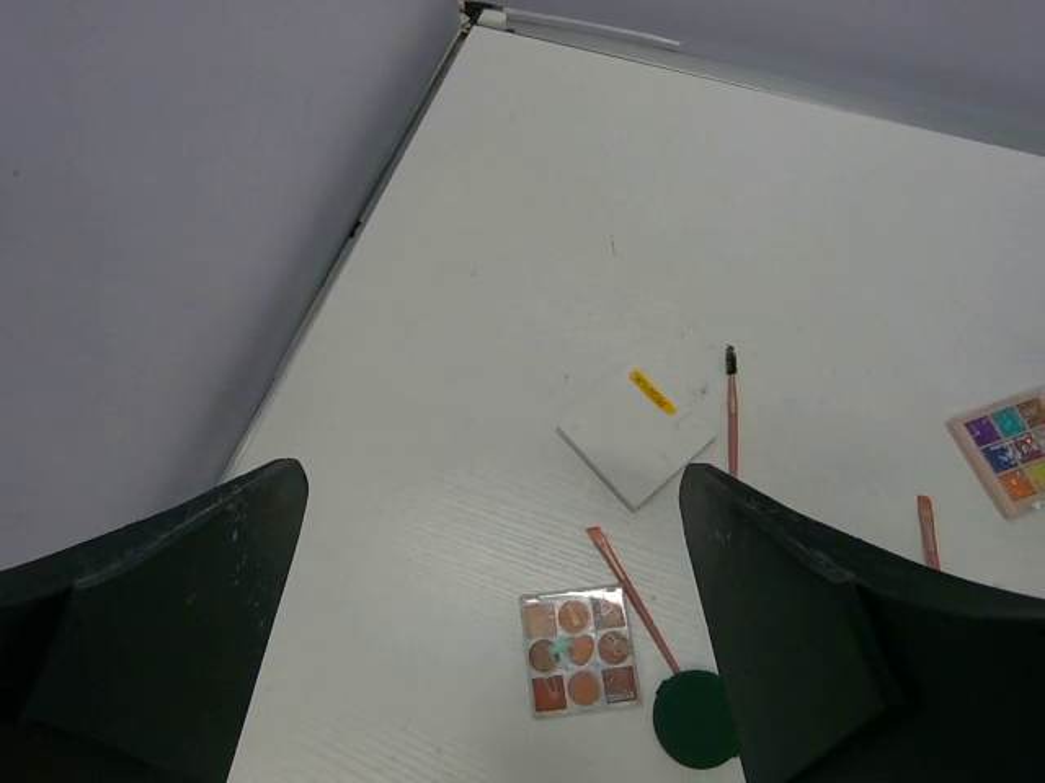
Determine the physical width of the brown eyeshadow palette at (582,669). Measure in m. 0.063 m
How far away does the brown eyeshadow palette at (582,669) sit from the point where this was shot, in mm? 378 mm
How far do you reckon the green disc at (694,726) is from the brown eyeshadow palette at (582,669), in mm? 71 mm
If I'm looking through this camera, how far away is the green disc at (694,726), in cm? 36.3 cm
